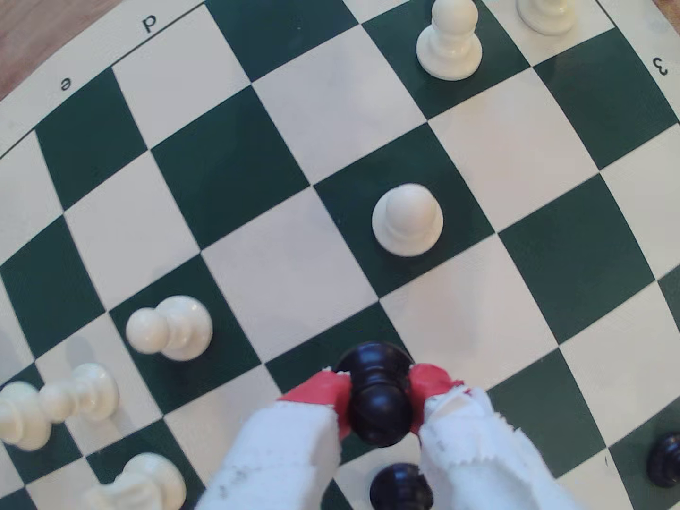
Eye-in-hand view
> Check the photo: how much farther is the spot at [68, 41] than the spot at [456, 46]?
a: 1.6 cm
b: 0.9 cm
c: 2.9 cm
c: 2.9 cm
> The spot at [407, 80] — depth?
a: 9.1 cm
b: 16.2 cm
b: 16.2 cm
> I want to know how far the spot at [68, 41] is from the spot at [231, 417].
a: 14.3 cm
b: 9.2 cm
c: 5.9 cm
a: 14.3 cm
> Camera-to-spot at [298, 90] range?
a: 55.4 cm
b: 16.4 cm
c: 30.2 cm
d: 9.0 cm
b: 16.4 cm
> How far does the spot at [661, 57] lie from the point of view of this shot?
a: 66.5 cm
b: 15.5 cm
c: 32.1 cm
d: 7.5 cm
b: 15.5 cm
